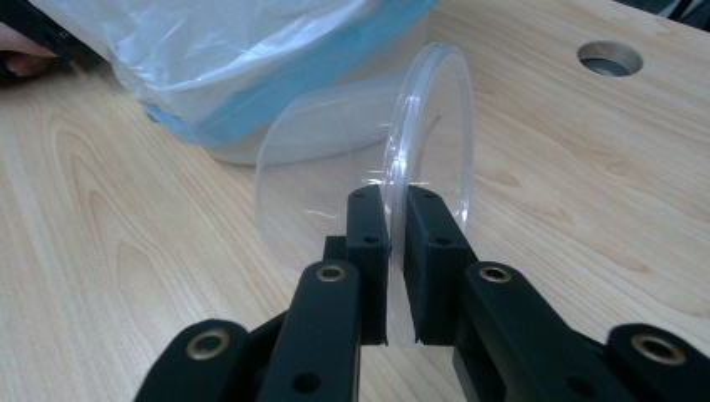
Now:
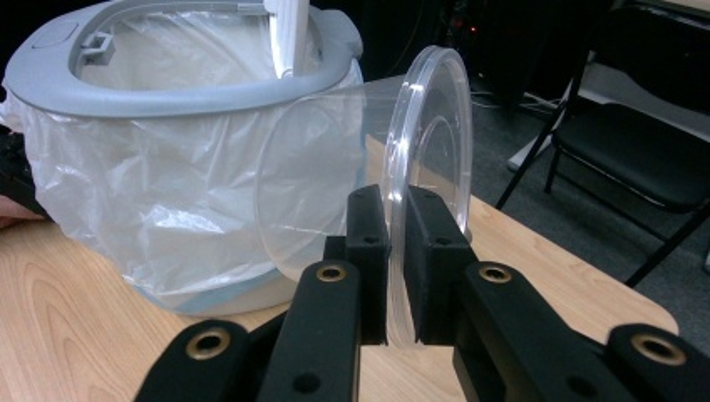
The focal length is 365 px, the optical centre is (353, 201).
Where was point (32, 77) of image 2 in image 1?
out of view
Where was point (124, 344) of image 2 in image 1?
[157, 197]
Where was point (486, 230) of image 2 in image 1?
[668, 48]
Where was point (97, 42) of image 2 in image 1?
out of view
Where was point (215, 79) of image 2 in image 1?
out of view
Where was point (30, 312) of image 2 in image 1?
[55, 164]
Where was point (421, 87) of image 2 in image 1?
moved
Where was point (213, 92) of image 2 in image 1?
out of view
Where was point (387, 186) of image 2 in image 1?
moved
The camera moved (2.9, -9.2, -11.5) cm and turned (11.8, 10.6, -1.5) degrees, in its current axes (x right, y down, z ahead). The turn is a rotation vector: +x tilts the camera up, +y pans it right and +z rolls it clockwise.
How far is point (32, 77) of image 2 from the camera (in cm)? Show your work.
Same point in image 1: out of view, so can't triangulate
Estimated depth ≈ 20.0 cm
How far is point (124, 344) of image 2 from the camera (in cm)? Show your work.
Same point in image 1: (157, 197)
Lens distortion: small
With the camera's turn undone = (157, 197) rotated by (-11.8, -10.6, 1.5) degrees = (53, 271)
Parallax in y = 271 - 344 = -73 px
Pixels from centre = 271 - 201 = 70 px
Depth = (focal length · move down - pixels from centre · move ahead) / parallax = (365 · (-9.2) - 70 · (-11.5)) / (-73) = (-3358 - (-805)) / (-73) = -2553 / (-73) = 35.0 cm
